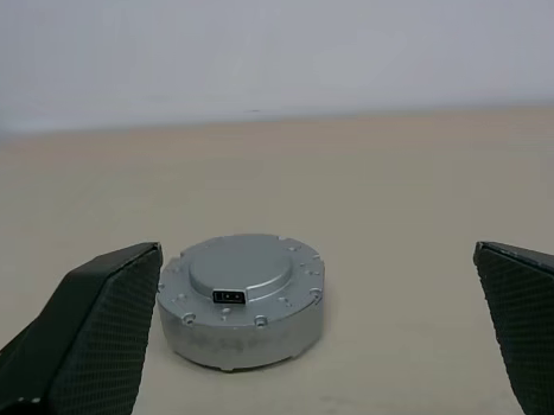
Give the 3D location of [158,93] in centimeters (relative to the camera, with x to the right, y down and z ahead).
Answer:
(-15.5, -14.9, 61.4)

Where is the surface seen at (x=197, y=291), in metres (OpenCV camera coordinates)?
(-0.037, 0.040, 0.220)

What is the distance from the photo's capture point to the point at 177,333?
0.21 meters

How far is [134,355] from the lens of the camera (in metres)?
0.08

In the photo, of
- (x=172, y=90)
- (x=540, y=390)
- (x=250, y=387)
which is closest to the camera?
(x=540, y=390)

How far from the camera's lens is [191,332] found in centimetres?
20.5

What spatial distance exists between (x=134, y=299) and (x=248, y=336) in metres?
0.12

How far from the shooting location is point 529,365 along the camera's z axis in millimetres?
81

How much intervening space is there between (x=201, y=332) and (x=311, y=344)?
0.06m

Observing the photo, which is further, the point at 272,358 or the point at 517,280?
the point at 272,358

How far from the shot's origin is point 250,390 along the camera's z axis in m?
0.20

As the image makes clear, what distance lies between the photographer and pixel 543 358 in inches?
3.02

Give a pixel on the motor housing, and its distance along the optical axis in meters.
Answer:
[237,338], 0.202 meters

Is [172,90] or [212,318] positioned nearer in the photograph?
[212,318]

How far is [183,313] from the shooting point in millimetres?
209

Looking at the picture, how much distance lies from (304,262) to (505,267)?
0.16 m

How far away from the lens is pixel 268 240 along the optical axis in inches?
10.10

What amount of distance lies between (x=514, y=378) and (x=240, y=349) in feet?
0.45

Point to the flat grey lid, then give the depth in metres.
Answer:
(242, 267), 0.230 metres
